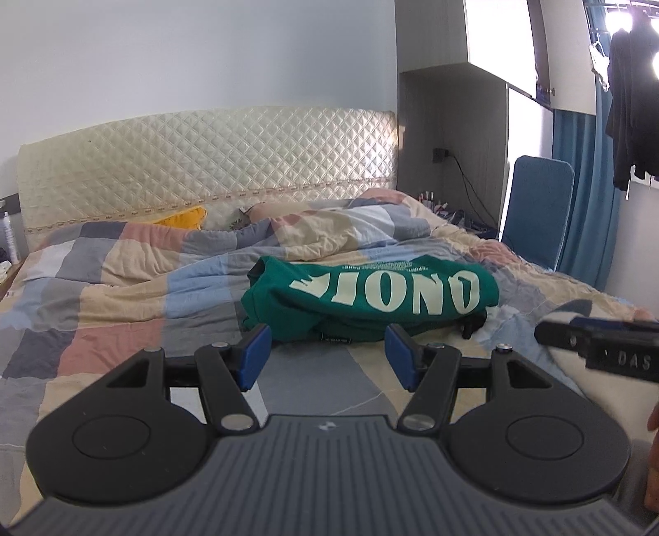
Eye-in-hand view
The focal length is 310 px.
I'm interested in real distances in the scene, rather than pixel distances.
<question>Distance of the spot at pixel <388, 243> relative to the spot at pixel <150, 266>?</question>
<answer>Just about 84.4 cm.</answer>
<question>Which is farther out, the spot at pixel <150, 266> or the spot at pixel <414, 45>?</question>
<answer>Farther: the spot at pixel <414, 45></answer>
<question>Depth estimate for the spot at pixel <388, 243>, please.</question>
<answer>I'd say 115.8 cm.</answer>
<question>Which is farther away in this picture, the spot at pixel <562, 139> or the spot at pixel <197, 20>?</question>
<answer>I think the spot at pixel <562, 139>.</answer>
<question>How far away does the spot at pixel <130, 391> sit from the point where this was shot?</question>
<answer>That's 6.4 cm.</answer>
